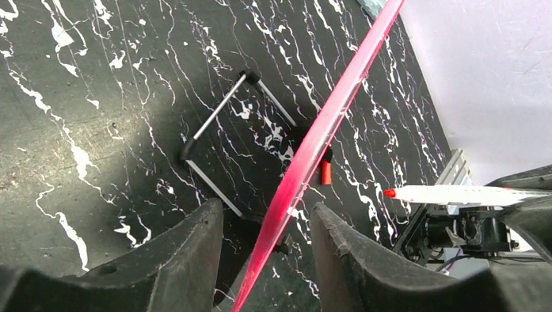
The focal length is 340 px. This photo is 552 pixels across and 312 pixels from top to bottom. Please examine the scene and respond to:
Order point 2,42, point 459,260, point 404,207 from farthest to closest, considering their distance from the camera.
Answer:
1. point 459,260
2. point 404,207
3. point 2,42

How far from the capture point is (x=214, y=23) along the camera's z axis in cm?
40.5

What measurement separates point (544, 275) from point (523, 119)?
86.1 centimetres

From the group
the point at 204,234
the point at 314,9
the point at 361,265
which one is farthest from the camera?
the point at 314,9

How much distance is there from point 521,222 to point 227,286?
0.892 ft

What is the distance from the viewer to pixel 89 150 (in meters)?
0.290

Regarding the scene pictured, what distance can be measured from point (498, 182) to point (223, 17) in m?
0.345

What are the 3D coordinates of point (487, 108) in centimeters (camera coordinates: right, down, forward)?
(46.9, -10.4, 76.3)

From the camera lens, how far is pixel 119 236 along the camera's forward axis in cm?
29.5

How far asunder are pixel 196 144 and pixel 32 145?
146 mm

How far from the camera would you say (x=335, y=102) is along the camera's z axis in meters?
0.132

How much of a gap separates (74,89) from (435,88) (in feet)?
2.495

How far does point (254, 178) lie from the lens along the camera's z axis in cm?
40.7

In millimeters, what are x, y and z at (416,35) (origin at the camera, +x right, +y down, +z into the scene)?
(319, -273, 780)

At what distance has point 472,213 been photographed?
58.1cm

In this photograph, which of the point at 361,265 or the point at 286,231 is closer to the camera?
the point at 361,265

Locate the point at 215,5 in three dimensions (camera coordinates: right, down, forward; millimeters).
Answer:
(-72, -181, 411)

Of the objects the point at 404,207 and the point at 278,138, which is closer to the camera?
the point at 278,138

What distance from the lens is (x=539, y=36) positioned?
65.5 centimetres

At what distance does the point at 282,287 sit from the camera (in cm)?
40.5

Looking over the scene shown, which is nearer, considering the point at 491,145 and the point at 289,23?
the point at 289,23

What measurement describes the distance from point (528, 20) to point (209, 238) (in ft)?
2.599

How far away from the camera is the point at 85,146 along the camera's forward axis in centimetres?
28.9
